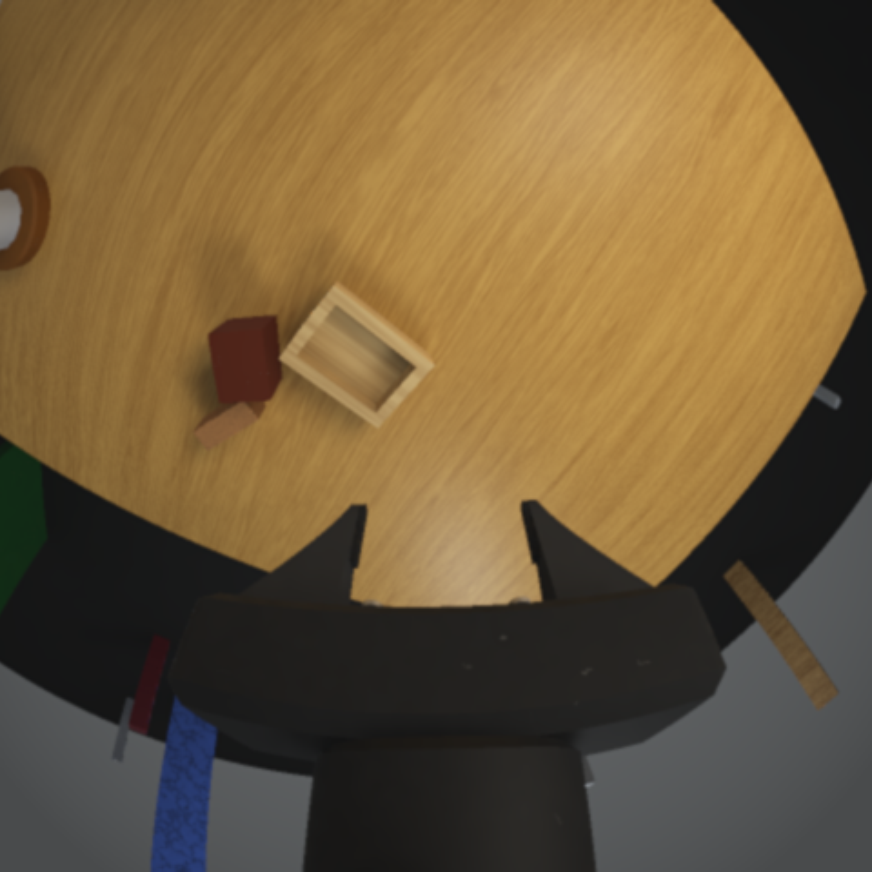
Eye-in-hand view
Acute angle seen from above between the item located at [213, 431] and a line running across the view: 25 degrees
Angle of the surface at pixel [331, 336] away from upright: 90 degrees
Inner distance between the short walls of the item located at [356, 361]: 7 cm
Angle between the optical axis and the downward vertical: 31 degrees
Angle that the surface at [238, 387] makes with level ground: 0 degrees
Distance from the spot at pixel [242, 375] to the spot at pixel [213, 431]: 6 cm
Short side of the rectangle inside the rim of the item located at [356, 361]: 4 cm
